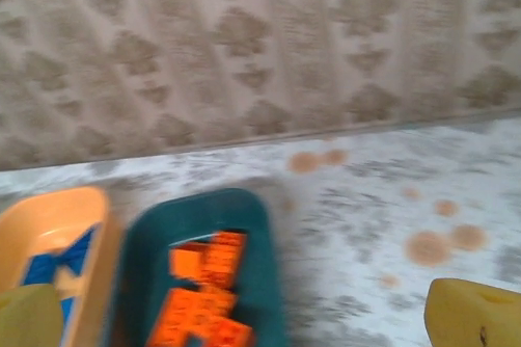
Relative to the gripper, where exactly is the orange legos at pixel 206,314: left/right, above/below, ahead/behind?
0.031m left; 0.239m down; 0.215m forward
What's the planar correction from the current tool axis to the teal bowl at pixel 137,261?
0.110m left; 0.229m down
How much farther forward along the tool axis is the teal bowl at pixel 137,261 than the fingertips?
about 0.279m
